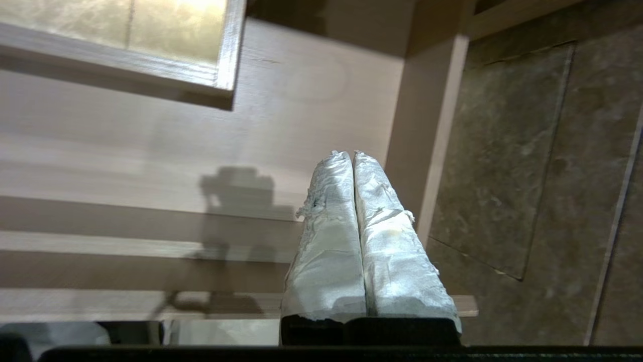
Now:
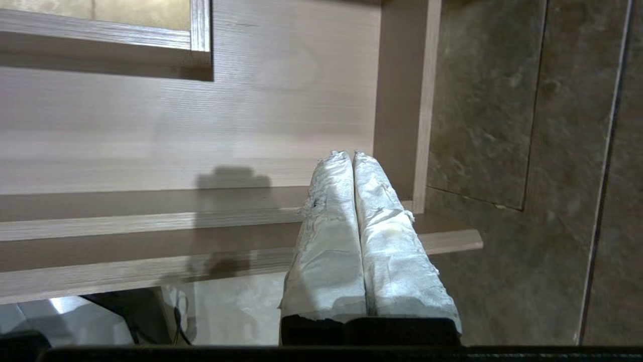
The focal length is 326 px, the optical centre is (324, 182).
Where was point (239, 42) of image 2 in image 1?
[262, 77]
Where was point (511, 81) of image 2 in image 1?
[523, 150]
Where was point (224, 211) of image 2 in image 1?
[224, 244]
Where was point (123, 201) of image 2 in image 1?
[127, 220]
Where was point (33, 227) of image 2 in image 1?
[35, 239]
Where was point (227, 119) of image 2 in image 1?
[240, 149]
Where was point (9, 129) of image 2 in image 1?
[30, 135]
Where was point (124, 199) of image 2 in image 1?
[128, 217]
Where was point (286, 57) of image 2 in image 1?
[306, 95]
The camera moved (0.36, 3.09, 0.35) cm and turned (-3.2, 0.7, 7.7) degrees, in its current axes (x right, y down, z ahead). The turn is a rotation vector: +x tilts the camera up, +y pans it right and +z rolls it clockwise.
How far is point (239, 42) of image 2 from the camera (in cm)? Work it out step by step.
Match in image 1: (262, 77)
Lens distortion: small
Corrected for the turn = (262, 77) rotated by (3.2, -0.7, -7.7) degrees = (242, 66)
Parallax in y = 66 - 42 = 24 px
Pixels from centre = 66 - 182 = -116 px
Depth = (focal length · move down - pixels from centre · move ahead) / parallax = (326 · 3.09 - (-116) · 0.35) / 24 = (1007.34 - (-40.6)) / 24 = 1047.94 / 24 = 43.7 cm
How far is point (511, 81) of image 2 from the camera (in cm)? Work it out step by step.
Match in image 1: (523, 150)
Lens distortion: small
Corrected for the turn = (523, 150) rotated by (3.2, -0.7, -7.7) degrees = (512, 106)
Parallax in y = 106 - 81 = 25 px
Pixels from centre = 106 - 182 = -76 px
Depth = (focal length · move down - pixels from centre · move ahead) / parallax = (326 · 3.09 - (-76) · 0.35) / 25 = (1007.34 - (-26.6)) / 25 = 1033.94 / 25 = 41.4 cm
